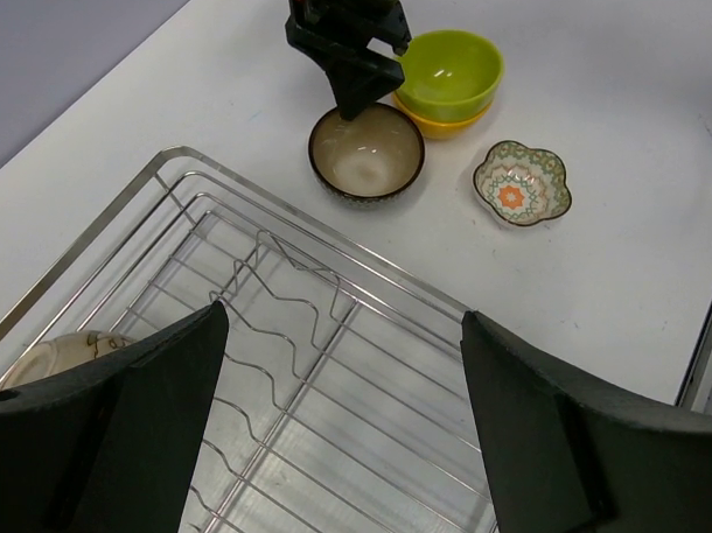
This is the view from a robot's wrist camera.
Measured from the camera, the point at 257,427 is 40 cm away.
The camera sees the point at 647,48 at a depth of 58 cm.
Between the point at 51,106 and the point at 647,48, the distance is 72 cm.
